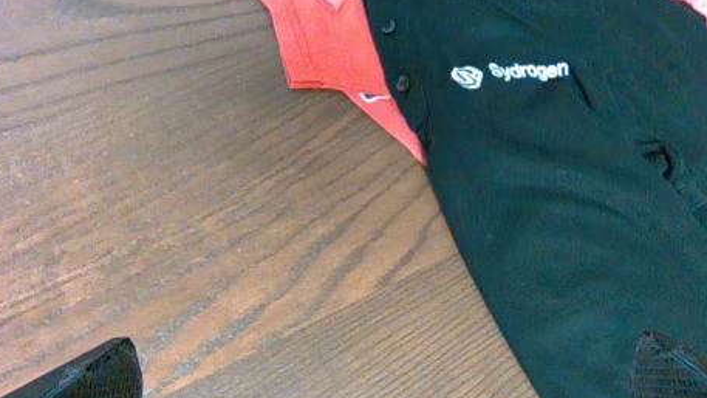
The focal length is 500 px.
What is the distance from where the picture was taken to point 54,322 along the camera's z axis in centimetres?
29.6

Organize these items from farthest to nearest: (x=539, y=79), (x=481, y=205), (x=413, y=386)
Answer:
(x=539, y=79)
(x=481, y=205)
(x=413, y=386)

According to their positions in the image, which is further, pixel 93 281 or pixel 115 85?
pixel 115 85

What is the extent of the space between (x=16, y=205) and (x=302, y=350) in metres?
0.194

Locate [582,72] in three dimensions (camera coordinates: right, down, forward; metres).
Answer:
(0.167, -0.092, 0.354)

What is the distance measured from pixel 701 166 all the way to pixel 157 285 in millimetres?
381

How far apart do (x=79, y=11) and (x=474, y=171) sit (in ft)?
0.956

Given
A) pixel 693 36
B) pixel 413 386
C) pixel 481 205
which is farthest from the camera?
pixel 693 36

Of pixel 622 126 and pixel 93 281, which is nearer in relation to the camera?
pixel 93 281

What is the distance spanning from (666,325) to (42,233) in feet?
1.292

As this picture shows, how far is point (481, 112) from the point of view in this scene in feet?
1.104

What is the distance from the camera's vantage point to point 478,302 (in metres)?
0.321

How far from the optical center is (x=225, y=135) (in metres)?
0.338

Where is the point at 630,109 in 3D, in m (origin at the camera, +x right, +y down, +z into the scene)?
(0.201, -0.065, 0.350)

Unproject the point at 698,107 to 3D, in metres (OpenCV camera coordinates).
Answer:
(0.259, -0.069, 0.359)

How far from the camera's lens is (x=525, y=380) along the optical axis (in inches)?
12.20

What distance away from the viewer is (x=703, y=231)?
13.17 inches

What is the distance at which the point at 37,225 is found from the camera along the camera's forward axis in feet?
1.019

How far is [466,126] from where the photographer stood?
33.4 cm

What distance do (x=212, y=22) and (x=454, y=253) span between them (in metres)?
0.234

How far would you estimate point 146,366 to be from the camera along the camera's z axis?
0.964 feet

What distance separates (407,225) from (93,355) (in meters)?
0.258

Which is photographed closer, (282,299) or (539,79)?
(282,299)
